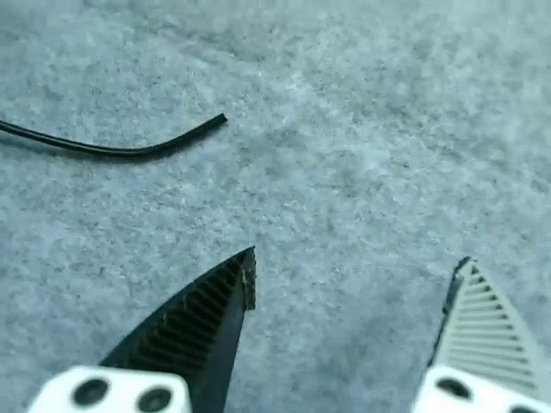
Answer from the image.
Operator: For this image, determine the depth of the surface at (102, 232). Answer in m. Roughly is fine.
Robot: About 0.14 metres.
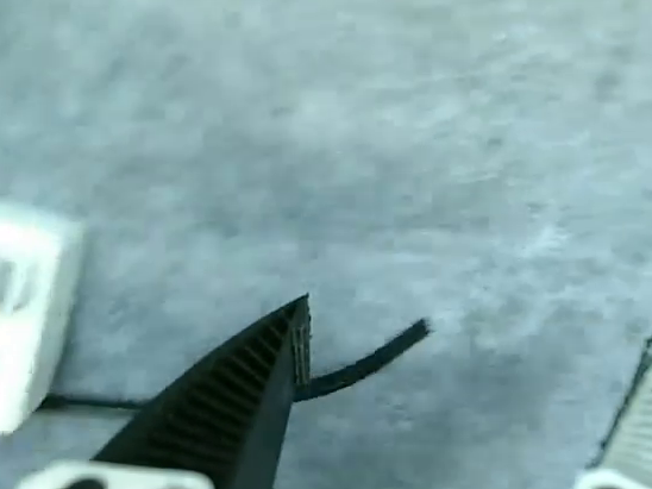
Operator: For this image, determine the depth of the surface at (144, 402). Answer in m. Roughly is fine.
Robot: About 0.16 metres.
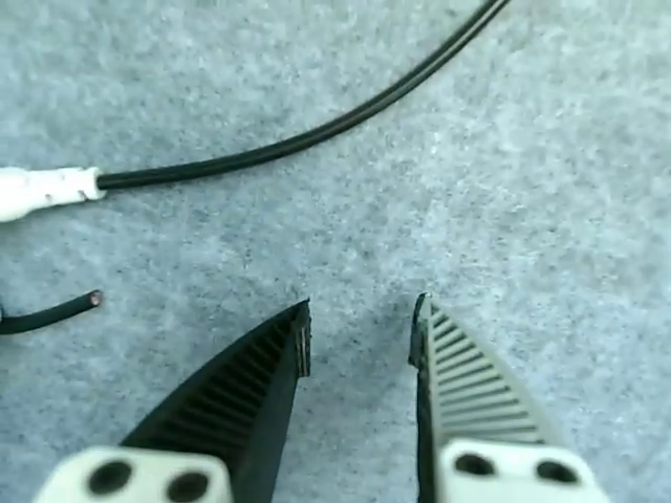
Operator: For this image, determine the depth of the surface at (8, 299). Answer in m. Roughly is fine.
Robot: About 0.13 metres.
